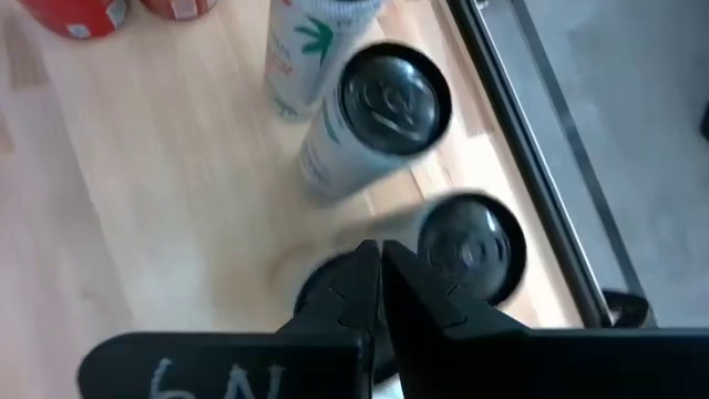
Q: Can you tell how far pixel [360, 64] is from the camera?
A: 16cm.
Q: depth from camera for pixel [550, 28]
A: 160cm.
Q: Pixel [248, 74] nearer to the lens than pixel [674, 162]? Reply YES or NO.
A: YES.
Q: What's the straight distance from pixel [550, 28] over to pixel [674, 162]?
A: 87cm.
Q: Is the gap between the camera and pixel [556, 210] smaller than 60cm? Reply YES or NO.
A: YES.
